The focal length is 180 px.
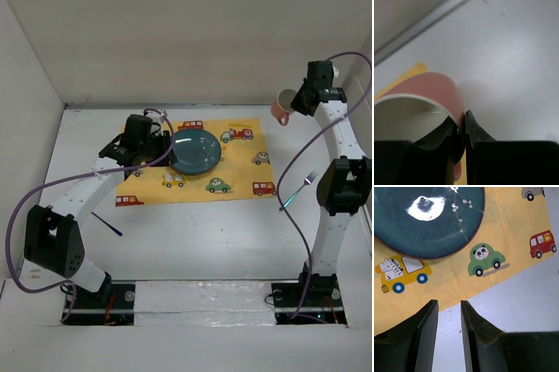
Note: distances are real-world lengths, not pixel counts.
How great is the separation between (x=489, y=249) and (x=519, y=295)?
130mm

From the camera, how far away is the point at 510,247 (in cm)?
38.1

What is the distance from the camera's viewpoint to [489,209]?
35.3cm

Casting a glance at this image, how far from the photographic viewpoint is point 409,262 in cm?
28.7

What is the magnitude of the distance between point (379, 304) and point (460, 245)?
16.3cm

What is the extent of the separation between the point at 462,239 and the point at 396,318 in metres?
0.17

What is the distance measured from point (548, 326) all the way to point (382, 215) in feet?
1.45

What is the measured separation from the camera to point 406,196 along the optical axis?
10.80 inches

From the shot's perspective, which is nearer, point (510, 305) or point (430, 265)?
point (430, 265)

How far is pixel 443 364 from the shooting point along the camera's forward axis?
0.33 metres

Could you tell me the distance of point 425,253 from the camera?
0.28 m

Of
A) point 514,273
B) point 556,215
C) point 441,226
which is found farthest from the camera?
point 556,215

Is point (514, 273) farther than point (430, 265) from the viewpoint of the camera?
Yes

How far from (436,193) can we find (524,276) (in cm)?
25.2

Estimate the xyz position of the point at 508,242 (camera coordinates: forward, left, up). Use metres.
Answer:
(0.378, -0.088, 0.079)

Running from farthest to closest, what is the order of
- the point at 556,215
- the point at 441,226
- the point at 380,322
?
the point at 556,215, the point at 441,226, the point at 380,322

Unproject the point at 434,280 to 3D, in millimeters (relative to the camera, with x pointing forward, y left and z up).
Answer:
(308, 58, -2)

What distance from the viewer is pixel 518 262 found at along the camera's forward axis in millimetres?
394

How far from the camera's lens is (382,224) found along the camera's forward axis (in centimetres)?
25.0

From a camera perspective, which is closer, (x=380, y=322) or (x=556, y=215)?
(x=380, y=322)

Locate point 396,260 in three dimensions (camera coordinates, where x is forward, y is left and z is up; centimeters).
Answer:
(27.8, 11.3, 3.0)

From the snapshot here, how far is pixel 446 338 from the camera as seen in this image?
0.33 metres

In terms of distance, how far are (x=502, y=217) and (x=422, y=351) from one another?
342mm
